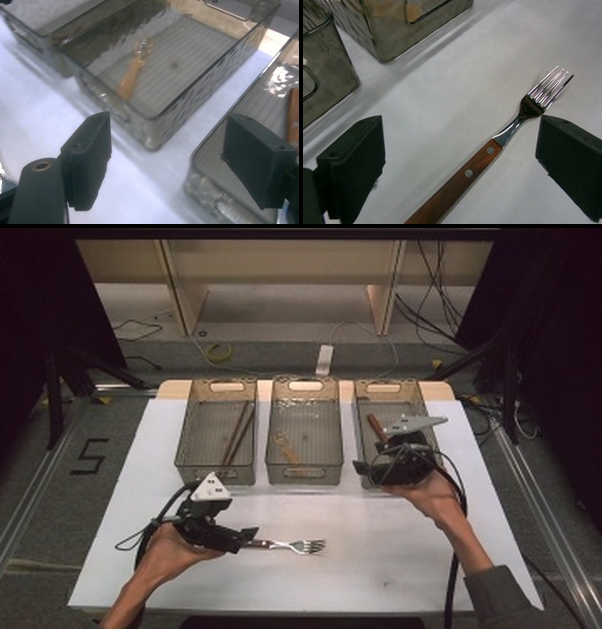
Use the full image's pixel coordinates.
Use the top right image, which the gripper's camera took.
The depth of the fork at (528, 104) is 8.0 in.
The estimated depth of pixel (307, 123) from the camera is 6.5 in.
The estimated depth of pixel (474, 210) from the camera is 6.2 in.
